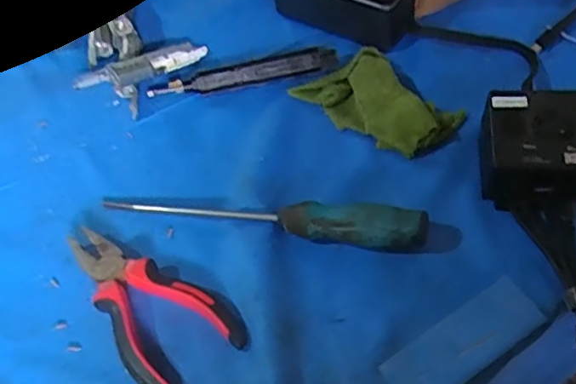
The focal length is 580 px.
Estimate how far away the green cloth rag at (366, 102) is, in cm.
49.0
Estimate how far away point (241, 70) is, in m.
0.51
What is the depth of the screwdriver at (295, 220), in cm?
42.9
